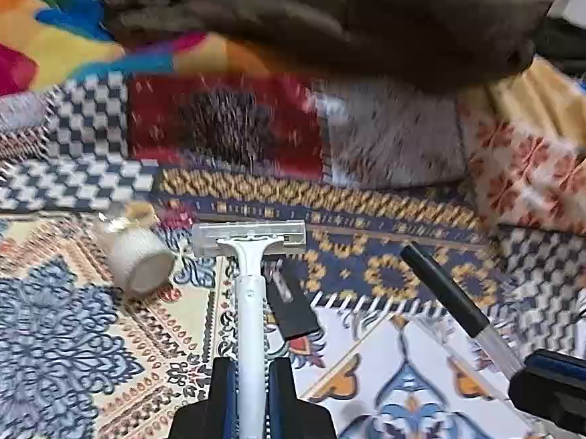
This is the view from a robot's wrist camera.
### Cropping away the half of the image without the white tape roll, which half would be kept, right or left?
left

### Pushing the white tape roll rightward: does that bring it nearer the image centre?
yes

